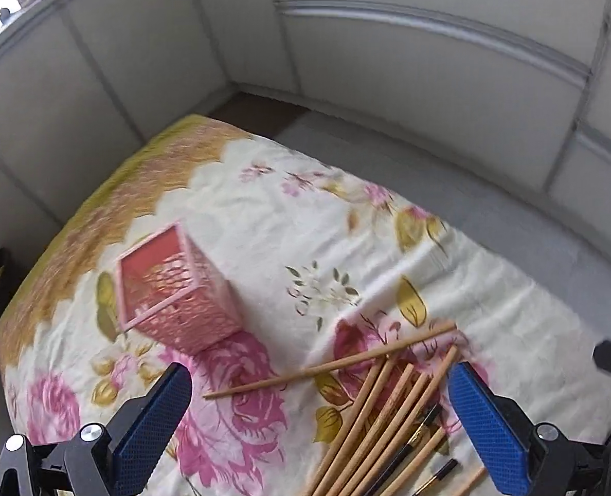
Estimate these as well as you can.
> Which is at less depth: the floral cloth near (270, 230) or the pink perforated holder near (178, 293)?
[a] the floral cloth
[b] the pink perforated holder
b
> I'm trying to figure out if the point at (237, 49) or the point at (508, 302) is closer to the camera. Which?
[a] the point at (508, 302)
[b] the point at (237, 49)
a
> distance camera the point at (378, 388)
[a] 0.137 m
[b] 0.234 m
b
